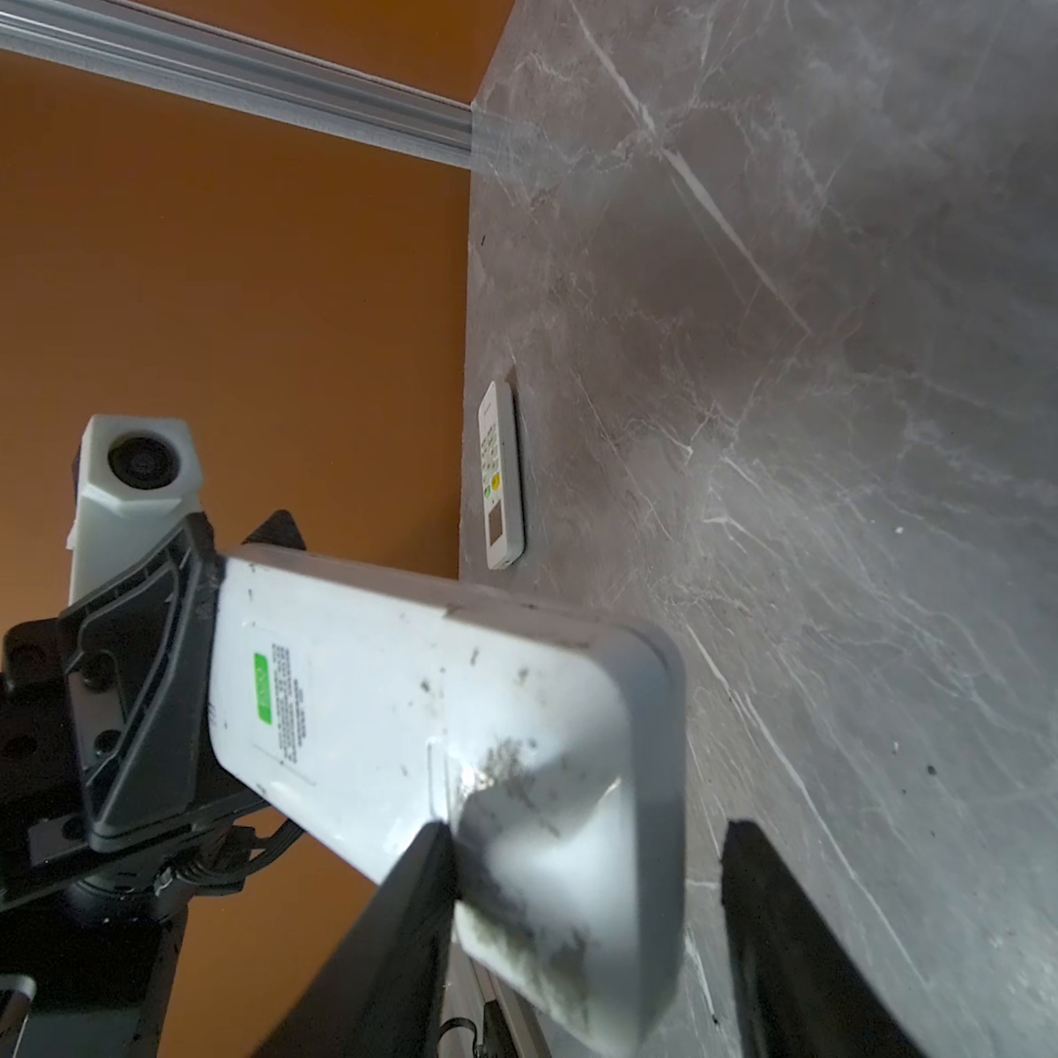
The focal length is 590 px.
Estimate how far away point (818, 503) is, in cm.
17.9
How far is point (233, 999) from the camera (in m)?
0.596
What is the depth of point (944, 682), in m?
0.142
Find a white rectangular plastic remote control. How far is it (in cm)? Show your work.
Location: (499, 460)
Edge pixels: (491, 383), (507, 565)
Span in the image = sqrt((507 - 491)**2 + (565 - 383)**2) = 183 px
Physical span ~ 13.5 cm
Depth = focal length * physical span / span in the image = 590 * 13.5 / 183 = 43.5 cm
